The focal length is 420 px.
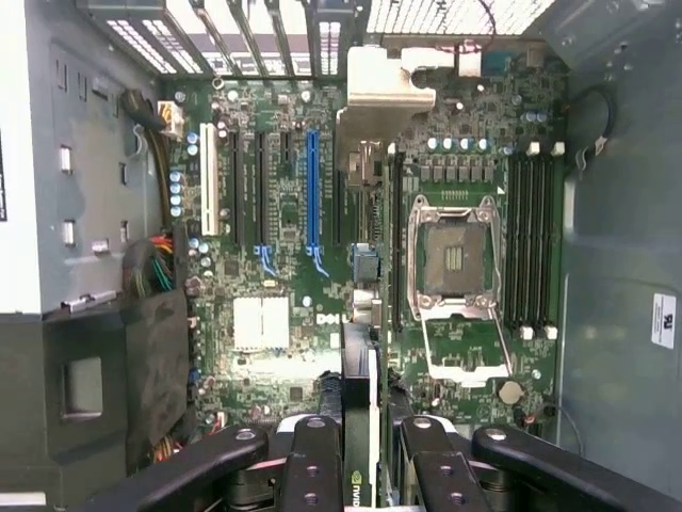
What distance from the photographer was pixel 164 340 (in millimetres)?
280

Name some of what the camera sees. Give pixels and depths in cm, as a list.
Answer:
- thin dark-green-and-black gpu card (359, 426): 12.6 cm
- green motherboard (266, 319): 34.1 cm

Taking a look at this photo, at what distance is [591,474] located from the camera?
0.270 feet

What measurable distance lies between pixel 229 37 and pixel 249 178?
0.347 ft

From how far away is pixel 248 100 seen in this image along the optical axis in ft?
1.096

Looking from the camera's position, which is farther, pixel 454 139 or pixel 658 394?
pixel 454 139

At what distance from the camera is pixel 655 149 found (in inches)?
9.66

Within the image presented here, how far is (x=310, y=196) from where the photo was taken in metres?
0.334

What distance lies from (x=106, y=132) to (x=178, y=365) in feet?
0.540

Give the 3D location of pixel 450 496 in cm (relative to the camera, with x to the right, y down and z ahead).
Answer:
(1.9, 4.1, 7.3)

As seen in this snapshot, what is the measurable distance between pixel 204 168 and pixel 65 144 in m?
0.114

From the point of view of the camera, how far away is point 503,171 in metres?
0.343

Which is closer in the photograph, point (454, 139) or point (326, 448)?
point (326, 448)

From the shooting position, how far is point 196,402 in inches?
13.86

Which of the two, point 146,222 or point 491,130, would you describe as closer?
point 146,222

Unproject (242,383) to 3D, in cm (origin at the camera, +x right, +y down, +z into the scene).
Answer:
(-8.2, 10.3, 35.1)

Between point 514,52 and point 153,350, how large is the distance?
0.339m

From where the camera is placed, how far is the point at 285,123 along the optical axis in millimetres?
336
